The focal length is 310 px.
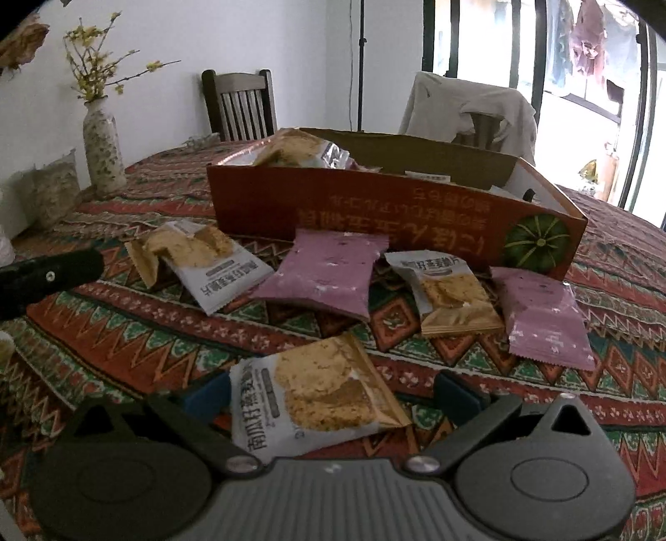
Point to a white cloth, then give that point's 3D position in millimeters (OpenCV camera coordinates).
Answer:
[470,108], at (515, -723, 922)

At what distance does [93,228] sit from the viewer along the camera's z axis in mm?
325

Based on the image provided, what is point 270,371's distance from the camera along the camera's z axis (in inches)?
5.70

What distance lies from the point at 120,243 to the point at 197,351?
0.218 meters

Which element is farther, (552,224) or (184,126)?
(184,126)

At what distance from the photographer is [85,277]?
0.125 meters

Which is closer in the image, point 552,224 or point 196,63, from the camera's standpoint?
point 552,224

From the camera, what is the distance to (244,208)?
263mm

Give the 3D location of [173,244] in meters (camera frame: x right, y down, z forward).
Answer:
(-0.125, -0.043, 0.215)

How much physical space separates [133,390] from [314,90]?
6.107ft

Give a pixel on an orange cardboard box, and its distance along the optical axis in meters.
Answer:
(375, 208), 0.230 meters

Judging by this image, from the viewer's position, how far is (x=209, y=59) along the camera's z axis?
71.0cm

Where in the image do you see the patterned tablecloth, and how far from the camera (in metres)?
[124, 333], 0.182 metres

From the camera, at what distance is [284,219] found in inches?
10.22

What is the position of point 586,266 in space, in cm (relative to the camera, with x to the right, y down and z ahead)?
(28.4, -3.8, 26.2)

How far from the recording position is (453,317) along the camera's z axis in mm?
181

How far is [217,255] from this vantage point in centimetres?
22.3

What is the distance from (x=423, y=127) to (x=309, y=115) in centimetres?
80.7

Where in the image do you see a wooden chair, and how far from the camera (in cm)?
[239, 104], 89.7 cm

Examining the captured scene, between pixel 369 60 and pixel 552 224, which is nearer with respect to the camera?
pixel 552 224

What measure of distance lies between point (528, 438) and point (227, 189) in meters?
0.276
